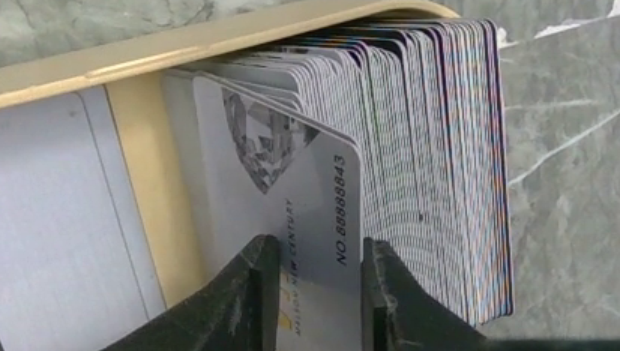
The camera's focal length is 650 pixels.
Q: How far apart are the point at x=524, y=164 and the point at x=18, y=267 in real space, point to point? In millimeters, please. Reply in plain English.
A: The direct distance between the point at x=524, y=164 and the point at x=18, y=267 works out to 187 millimeters.
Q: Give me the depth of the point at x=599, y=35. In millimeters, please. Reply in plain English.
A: Looking through the camera, the point at x=599, y=35 is about 263 millimeters away.
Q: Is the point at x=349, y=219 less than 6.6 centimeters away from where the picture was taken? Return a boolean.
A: false
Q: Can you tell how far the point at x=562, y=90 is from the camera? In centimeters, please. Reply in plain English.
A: From where the picture was taken, the point at x=562, y=90 is about 26.0 centimeters away.
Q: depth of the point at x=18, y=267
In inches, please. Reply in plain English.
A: The point at x=18, y=267 has a depth from the camera of 6.5 inches.
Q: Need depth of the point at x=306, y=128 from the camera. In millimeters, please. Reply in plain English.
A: The camera is separated from the point at x=306, y=128 by 124 millimeters.
